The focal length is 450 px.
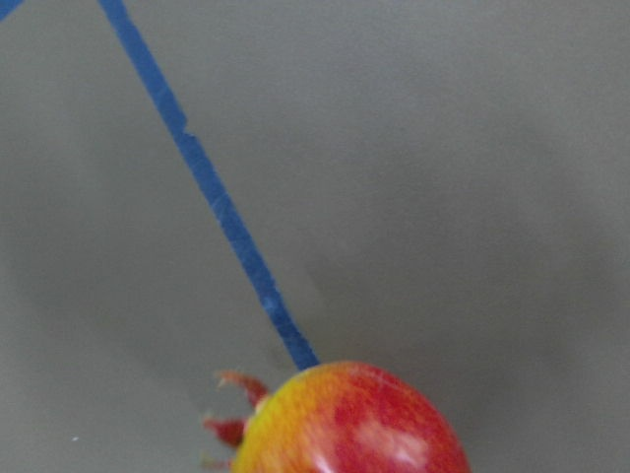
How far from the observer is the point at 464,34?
0.17m

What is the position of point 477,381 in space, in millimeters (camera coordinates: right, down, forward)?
(63, 57, 176)

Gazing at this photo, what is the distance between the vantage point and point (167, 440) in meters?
0.21

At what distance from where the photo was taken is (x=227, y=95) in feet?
0.63

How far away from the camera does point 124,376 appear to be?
209 millimetres

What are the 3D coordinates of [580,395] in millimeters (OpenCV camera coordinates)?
(99, 60, 169)

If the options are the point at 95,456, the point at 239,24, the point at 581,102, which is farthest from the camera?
the point at 95,456

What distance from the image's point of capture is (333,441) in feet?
0.48

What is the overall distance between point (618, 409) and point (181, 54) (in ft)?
0.73

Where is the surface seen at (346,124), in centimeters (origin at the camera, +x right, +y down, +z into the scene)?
(1.2, -4.4, 18.2)

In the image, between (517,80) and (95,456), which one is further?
(95,456)

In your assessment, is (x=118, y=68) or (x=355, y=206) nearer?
(x=355, y=206)

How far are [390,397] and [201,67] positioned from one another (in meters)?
0.15

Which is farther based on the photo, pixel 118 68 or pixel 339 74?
pixel 118 68

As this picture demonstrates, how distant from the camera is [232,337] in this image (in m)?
0.20

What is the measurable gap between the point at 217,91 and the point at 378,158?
75mm

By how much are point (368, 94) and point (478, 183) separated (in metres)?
0.06

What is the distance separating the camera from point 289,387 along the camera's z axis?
0.17 meters

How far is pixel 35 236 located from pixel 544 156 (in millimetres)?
225

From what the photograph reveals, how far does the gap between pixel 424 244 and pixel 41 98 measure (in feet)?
0.61

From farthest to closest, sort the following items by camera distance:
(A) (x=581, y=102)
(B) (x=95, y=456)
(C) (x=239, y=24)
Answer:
(B) (x=95, y=456)
(C) (x=239, y=24)
(A) (x=581, y=102)

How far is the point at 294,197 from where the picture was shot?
0.19 meters

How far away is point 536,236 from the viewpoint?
16.9cm
